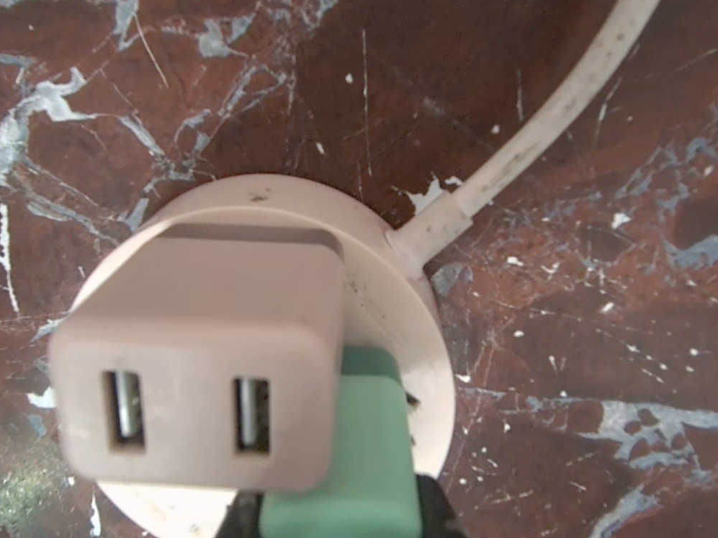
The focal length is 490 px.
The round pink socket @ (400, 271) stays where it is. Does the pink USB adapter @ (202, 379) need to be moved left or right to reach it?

right

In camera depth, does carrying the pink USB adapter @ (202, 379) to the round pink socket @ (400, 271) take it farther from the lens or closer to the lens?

farther

